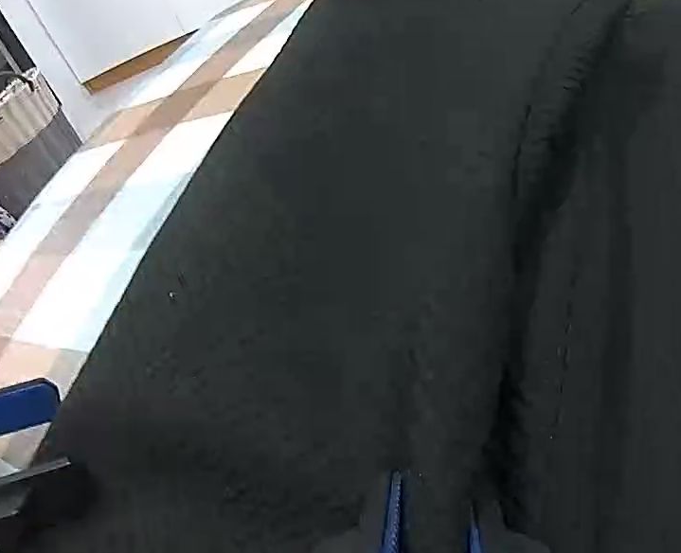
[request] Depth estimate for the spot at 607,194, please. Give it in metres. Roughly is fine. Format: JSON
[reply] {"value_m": 0.16}
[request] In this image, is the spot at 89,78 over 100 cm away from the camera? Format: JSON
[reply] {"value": true}
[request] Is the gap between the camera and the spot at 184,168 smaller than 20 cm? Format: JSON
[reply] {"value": false}
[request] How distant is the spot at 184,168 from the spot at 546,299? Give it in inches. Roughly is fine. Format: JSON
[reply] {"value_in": 11}
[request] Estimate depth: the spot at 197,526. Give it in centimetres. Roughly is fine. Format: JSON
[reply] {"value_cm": 14}
